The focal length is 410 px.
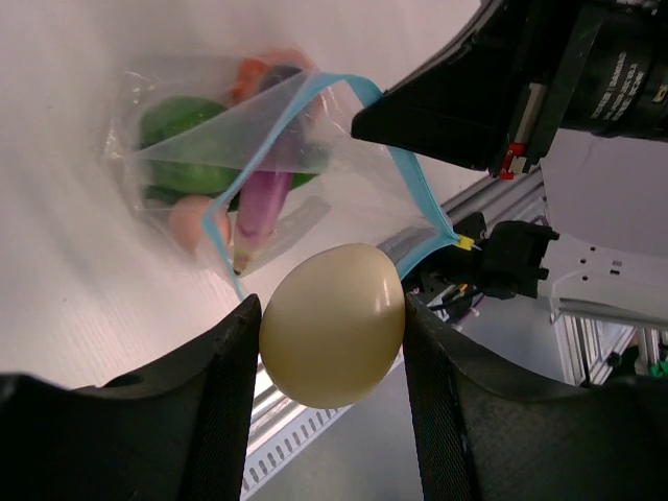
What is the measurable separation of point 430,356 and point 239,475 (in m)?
0.062

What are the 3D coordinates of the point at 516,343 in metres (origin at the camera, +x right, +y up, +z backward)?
(0.316, -0.160, -0.719)

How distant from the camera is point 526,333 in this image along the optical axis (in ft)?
2.431

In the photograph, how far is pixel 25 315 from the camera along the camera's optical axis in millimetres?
299

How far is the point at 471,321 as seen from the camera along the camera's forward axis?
631mm

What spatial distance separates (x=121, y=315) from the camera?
1.112ft

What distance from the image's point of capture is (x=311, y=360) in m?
0.130

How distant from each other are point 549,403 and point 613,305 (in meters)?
0.444

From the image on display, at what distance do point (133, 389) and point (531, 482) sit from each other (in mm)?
63

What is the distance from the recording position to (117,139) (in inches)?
13.02

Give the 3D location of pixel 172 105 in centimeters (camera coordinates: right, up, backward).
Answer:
(-14.4, 12.9, -35.5)

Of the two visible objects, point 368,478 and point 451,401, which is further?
point 368,478

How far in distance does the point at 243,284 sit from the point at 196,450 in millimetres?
333

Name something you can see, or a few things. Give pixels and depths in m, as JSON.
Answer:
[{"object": "cream egg", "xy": [334, 324], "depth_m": 0.129}, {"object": "zip-top bag", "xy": [355, 177], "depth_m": 0.485}]

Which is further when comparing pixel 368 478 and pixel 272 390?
pixel 368 478

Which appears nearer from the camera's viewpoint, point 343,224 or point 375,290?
point 375,290

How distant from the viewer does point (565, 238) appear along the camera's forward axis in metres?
0.451

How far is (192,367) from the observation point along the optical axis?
0.271 feet
